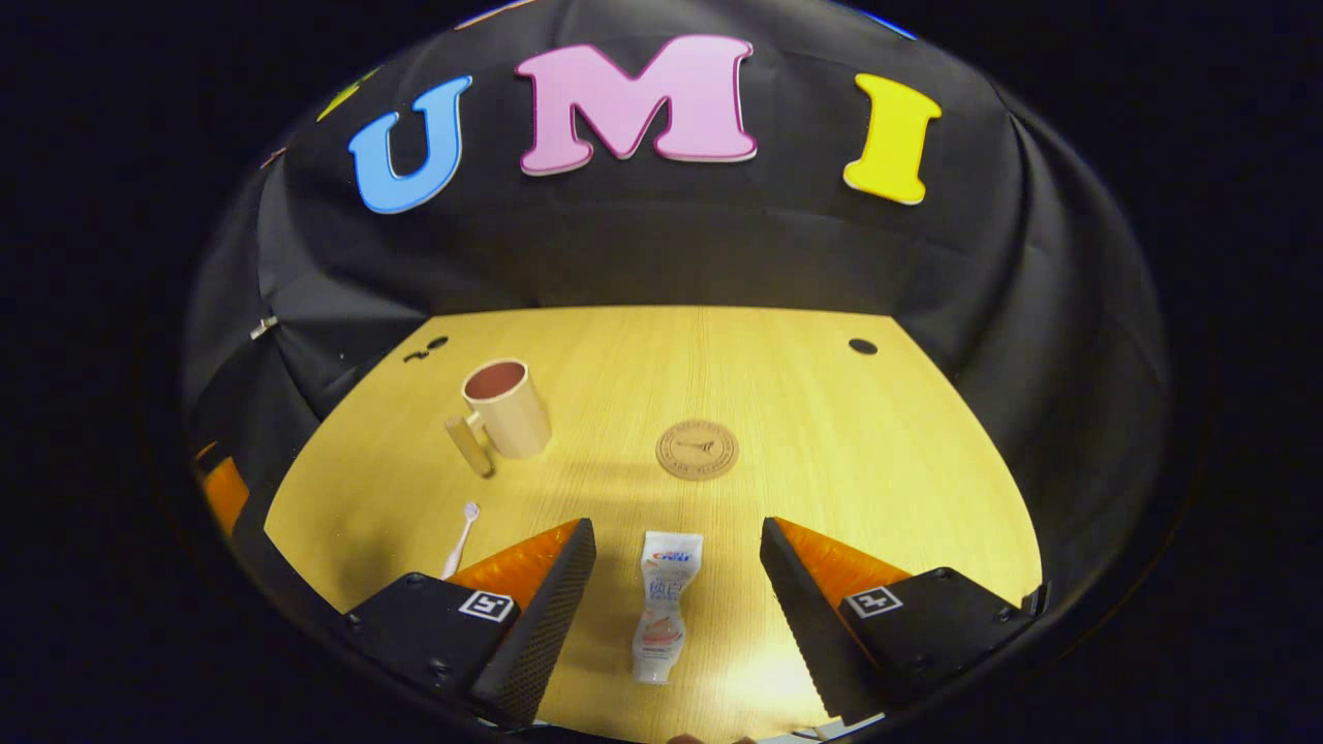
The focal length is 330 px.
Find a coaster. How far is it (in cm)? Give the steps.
Pixel: (698, 448)
Edge pixels: (655, 450), (738, 450)
Size in pixels = 738 - 655 = 83 px
Actual size: about 9.1 cm
Distance = focal length * actual size / size in pixels = 330 * 9.1 / 83 = 36.2 cm
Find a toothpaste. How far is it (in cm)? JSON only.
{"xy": [663, 605], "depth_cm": 20.6}
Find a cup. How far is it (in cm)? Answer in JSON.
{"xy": [506, 408], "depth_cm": 30.9}
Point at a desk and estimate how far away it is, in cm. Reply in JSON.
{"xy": [827, 413], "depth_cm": 38.8}
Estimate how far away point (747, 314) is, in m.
0.638
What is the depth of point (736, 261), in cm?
55.8
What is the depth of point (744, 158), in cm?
38.7
